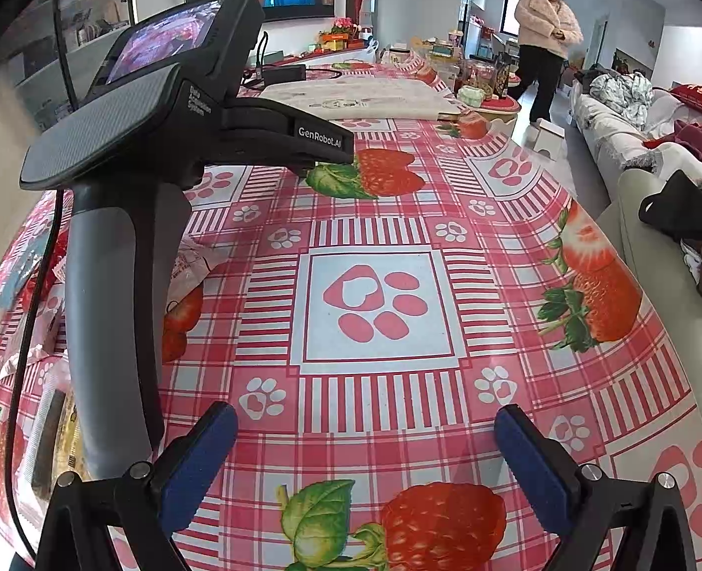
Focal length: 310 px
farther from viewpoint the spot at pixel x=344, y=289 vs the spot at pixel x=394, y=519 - The spot at pixel x=344, y=289.
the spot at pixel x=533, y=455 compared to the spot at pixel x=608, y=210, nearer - The spot at pixel x=533, y=455.
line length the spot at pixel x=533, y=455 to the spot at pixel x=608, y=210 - 0.906 m.
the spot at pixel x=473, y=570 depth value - 0.063 m.
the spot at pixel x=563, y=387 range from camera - 0.105 m.
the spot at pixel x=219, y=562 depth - 0.068 m.
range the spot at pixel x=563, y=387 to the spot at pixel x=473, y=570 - 0.085 m.
